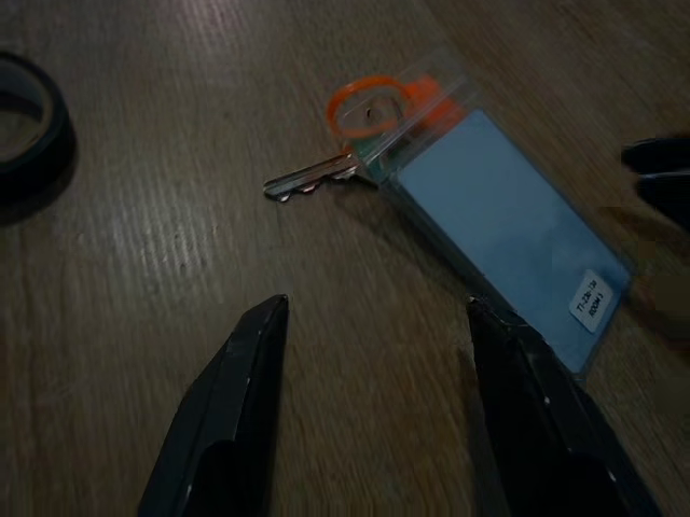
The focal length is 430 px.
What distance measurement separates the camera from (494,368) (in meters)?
0.09

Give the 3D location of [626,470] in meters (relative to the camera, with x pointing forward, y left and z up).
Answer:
(0.061, -0.041, -0.030)

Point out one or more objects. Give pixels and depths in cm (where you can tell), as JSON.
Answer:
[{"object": "orange ring", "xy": [368, 102]}, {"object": "silver key", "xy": [313, 178], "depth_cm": 13.6}]

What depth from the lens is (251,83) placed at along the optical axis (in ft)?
0.48

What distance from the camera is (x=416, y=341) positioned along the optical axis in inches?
4.85

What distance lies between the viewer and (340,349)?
116 mm

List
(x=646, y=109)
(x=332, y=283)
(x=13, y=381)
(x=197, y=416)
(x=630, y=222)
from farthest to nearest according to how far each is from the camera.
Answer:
1. (x=646, y=109)
2. (x=630, y=222)
3. (x=332, y=283)
4. (x=13, y=381)
5. (x=197, y=416)

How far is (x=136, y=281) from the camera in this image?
0.355 feet

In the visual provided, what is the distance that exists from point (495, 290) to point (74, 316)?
11.4cm

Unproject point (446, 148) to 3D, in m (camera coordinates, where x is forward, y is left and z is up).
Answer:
(0.149, -0.035, 0.039)

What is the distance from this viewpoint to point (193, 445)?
65 millimetres

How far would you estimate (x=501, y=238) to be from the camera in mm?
139

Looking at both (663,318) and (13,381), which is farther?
(663,318)

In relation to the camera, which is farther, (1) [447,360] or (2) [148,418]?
(1) [447,360]

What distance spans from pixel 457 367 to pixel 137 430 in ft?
0.28

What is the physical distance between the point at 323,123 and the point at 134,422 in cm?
10.6

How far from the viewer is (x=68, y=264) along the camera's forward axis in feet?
0.35

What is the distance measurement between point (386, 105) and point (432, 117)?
0.02m
